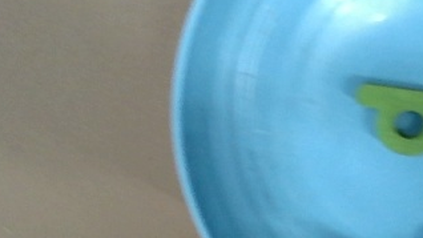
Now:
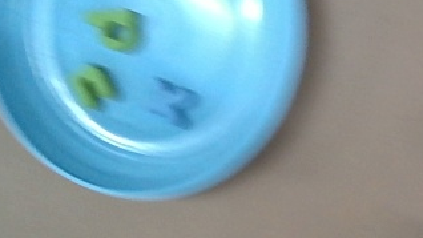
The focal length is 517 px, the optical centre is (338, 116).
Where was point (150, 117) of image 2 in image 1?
out of view
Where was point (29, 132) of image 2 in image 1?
out of view
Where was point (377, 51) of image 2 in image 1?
out of view
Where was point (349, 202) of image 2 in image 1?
out of view
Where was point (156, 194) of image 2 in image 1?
out of view
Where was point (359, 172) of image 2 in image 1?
out of view
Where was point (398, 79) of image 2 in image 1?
out of view
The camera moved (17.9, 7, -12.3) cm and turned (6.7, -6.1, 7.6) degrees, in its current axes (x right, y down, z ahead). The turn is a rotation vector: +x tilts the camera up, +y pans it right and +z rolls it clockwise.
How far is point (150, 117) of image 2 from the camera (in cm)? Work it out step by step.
Same point in image 1: out of view, so can't triangulate
Depth by eye ≈ 31.3 cm
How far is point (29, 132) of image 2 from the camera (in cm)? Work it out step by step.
Same point in image 1: out of view, so can't triangulate
Depth by eye ≈ 30.8 cm
